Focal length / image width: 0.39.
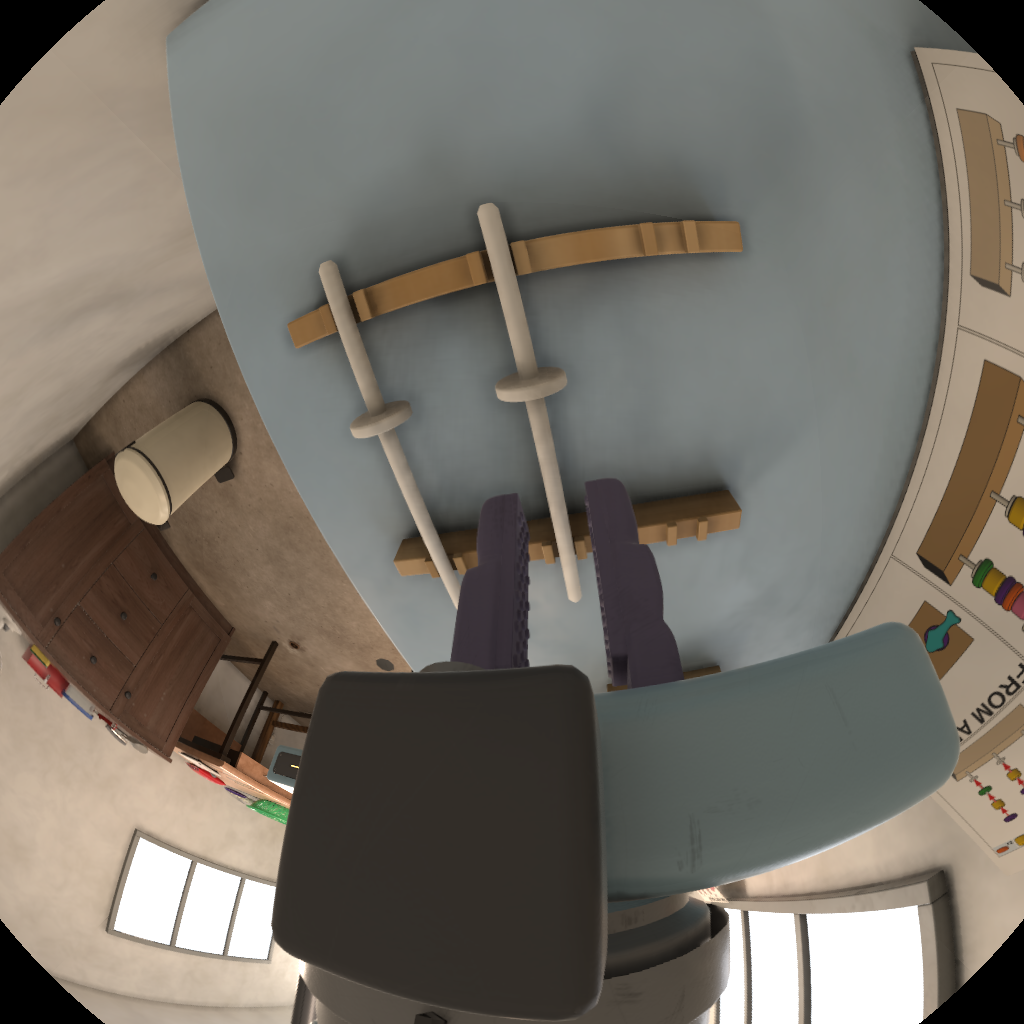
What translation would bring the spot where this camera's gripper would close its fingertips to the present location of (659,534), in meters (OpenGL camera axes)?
(0.055, -0.009, -0.031)

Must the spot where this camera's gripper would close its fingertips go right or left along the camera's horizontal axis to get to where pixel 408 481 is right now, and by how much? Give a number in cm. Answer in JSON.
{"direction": "left", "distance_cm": 4.1}

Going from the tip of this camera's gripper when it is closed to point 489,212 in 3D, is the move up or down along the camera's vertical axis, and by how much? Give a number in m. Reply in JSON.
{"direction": "up", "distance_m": 0.080}

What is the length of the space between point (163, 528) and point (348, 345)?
1.204m

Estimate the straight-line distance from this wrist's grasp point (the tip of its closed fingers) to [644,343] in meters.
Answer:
0.072

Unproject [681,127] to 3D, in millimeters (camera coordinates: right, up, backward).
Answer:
(55, 124, -75)

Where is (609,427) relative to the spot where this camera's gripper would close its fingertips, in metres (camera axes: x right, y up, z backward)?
(0.032, 0.031, -0.024)

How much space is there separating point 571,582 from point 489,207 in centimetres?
13.8

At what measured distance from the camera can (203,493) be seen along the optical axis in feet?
3.923

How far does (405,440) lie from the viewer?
0.496 feet

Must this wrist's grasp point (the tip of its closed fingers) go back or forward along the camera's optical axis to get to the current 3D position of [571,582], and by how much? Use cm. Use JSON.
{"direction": "forward", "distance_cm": 4.1}

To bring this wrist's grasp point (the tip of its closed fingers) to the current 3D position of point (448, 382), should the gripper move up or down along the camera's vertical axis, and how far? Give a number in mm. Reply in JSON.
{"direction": "up", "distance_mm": 47}

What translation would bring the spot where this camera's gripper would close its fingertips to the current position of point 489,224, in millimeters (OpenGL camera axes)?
(-10, 77, 32)

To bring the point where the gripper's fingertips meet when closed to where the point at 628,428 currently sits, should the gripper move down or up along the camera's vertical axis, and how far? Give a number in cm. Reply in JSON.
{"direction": "up", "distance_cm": 3.1}

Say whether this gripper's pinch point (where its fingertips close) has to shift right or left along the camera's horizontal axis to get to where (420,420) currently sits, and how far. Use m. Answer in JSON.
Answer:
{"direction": "left", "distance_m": 0.039}

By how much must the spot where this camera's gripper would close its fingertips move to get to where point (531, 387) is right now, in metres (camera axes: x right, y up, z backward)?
(0.001, 0.035, 0.012)

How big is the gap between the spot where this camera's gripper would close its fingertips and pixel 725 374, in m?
0.091

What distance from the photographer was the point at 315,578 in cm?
139.6

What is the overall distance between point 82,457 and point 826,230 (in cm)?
254.0

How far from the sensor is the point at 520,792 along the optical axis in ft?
0.088
